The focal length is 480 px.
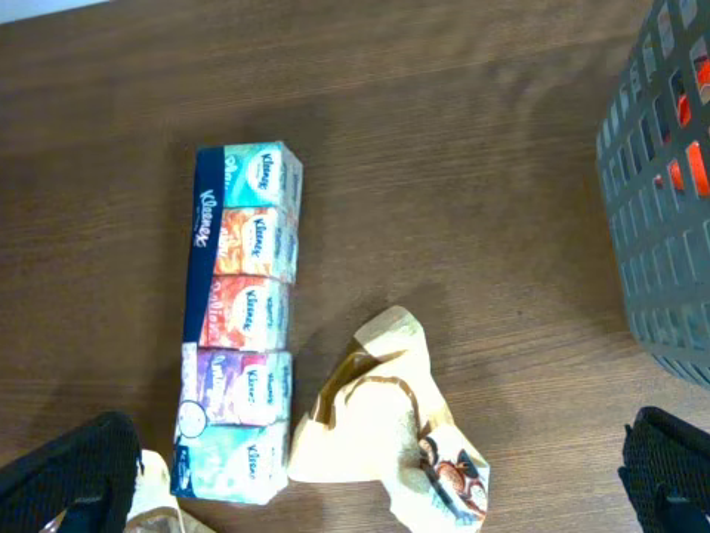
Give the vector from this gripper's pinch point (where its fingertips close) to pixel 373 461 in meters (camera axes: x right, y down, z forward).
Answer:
(0.007, 0.110, 0.261)

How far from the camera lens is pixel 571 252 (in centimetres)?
38.5

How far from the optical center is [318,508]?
0.39 metres

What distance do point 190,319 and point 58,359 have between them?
17.3 cm

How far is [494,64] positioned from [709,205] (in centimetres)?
28.0

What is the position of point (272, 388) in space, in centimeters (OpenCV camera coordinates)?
(-6.0, 9.1, 36.3)

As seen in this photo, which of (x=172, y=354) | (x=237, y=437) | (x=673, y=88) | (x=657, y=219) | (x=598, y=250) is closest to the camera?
(x=673, y=88)

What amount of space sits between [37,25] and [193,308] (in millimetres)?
377

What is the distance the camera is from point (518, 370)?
0.38 m

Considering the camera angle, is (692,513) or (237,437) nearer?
(692,513)

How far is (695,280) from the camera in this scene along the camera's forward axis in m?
0.22

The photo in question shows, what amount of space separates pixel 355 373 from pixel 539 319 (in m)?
0.15

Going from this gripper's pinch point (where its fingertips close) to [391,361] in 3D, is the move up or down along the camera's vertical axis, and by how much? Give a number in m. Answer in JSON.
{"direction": "down", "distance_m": 0.036}

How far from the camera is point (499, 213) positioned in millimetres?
401

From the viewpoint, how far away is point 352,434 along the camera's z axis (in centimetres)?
35.7

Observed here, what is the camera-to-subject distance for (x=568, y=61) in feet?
1.35

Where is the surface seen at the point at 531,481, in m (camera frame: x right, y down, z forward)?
(0.138, 0.168, 0.363)

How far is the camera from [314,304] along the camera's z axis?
0.42 metres

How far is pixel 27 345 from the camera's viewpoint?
0.46 metres

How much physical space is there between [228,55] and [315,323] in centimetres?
27.4

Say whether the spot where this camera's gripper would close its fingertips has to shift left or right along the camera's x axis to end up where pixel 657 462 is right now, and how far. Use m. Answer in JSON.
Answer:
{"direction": "right", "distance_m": 0.047}

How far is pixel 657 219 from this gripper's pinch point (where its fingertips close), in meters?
0.24

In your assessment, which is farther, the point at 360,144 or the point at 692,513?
the point at 360,144

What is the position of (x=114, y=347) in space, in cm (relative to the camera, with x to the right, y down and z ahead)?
(-21.2, 7.2, 44.3)

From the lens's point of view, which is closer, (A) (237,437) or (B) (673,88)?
(B) (673,88)

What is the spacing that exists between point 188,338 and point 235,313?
0.132 feet

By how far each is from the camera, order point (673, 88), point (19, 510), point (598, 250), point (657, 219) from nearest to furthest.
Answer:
point (19, 510)
point (673, 88)
point (657, 219)
point (598, 250)
